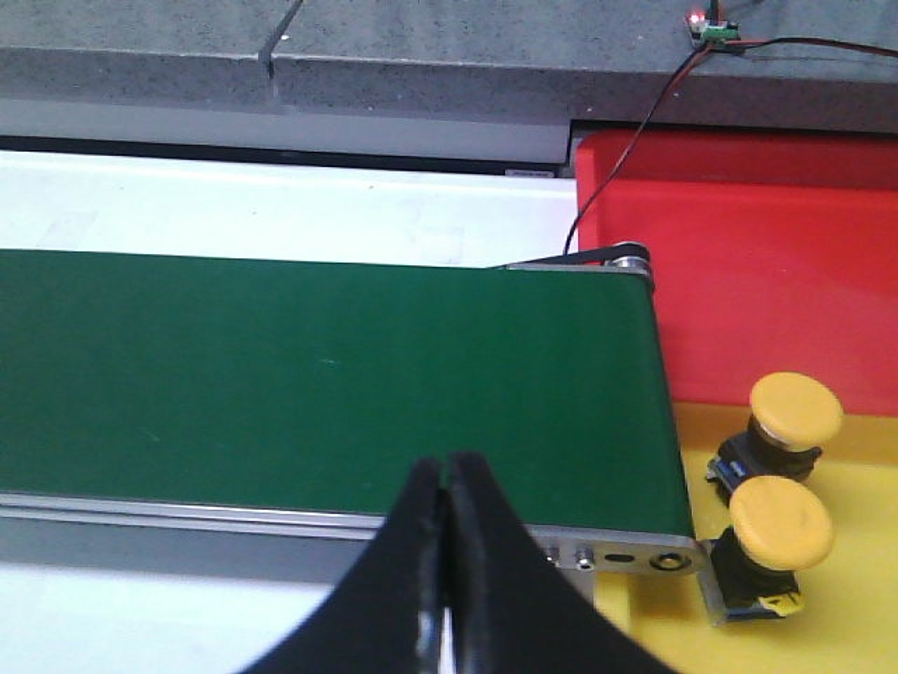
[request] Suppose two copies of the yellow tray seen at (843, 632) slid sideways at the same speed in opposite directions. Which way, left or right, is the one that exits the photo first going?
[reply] right
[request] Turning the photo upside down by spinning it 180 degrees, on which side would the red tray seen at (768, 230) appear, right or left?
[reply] left
